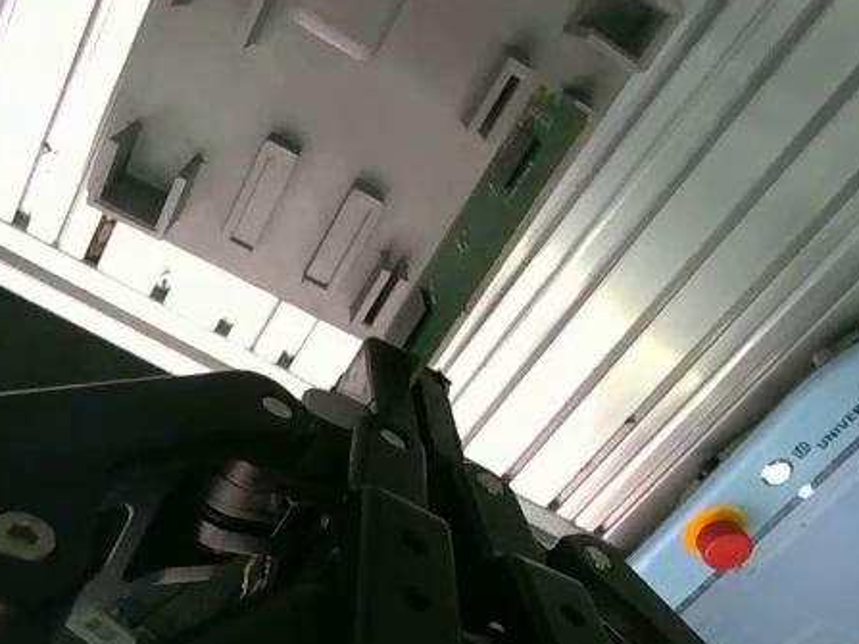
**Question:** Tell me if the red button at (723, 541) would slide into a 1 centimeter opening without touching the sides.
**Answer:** No.

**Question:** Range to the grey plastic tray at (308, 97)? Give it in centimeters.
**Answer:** 35.9 centimeters.

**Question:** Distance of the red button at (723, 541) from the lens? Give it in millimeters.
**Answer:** 433 millimeters.

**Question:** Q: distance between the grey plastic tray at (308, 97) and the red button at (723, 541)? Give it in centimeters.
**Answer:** 33.0 centimeters.

